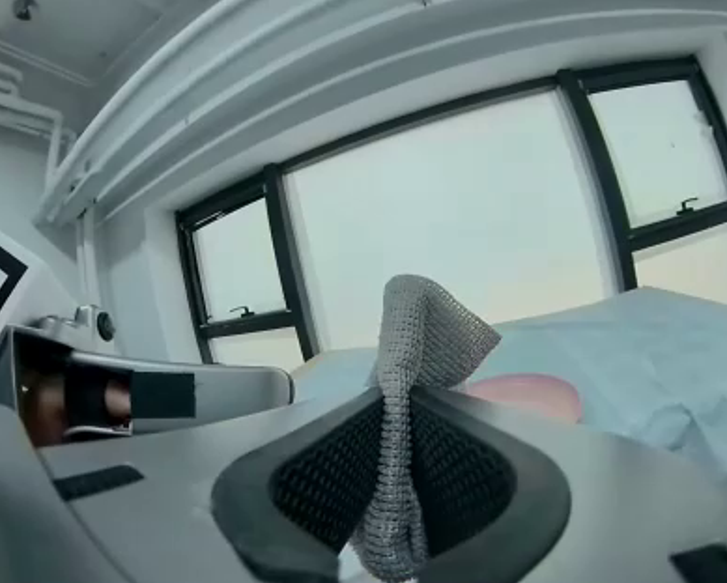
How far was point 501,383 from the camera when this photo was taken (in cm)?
53.6

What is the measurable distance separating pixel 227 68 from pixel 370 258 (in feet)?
3.72

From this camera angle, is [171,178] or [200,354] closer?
[171,178]

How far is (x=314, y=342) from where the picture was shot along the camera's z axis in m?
1.63

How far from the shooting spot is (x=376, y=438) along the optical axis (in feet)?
0.32

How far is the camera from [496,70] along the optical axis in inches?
36.63

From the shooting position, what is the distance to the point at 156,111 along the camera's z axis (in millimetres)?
1035

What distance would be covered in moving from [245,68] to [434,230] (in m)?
1.16

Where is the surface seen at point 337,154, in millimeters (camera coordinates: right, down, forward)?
(-160, -764, 1464)

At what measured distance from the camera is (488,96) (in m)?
1.11

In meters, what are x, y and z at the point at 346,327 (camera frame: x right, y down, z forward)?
(-0.096, 0.207, 1.607)

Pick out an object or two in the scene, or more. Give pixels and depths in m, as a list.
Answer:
- plate (527,397): 0.476 m
- grey knitted cloth (415,369): 0.107 m

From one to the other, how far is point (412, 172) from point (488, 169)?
0.40m

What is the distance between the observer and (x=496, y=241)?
126.2 cm

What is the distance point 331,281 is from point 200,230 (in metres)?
1.09

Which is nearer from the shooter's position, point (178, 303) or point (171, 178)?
point (171, 178)

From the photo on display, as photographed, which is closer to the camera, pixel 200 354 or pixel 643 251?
pixel 643 251

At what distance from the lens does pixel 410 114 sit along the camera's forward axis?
4.119 ft
